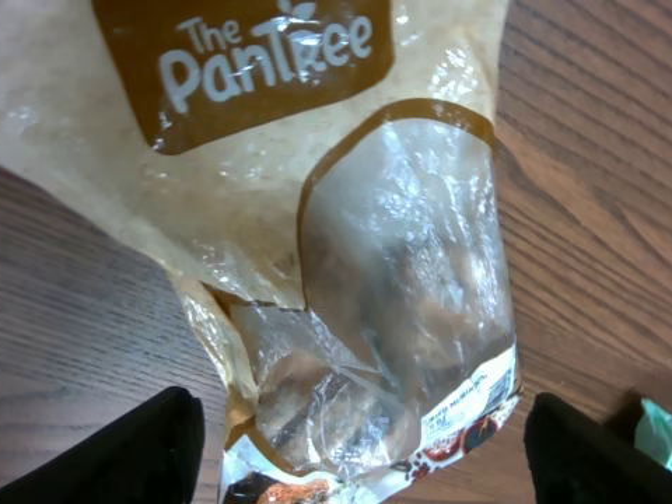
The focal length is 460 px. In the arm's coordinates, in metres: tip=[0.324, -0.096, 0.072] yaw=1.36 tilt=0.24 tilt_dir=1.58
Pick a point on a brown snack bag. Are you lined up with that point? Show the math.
Brown snack bag: at (258, 132)
Spot straight below the gripper: (323, 308)
Gap right in the picture ≈ -0.015 m
Gap up in the picture ≈ 0.052 m
Picture right, in the arm's axes = (cos(yaw), sin(yaw)) = (cos(1.36), sin(1.36)) = (0.209, 0.978)
Picture up, in the arm's axes = (-sin(yaw), cos(yaw)) = (-0.978, 0.209)
Move = gap right * picture right + gap up * picture up = -0.015 * (0.209, 0.978) + 0.052 * (-0.978, 0.209) = (-0.054, -0.004) m
Target = tip + move = (0.324, -0.096) + (-0.054, -0.004) = (0.270, -0.100) m
Distance to move = sqrt((-0.054)^2 + (-0.004)^2) = 0.054 m
Lined up (within 0.02 m)? 0.054 >= 0.02, so no
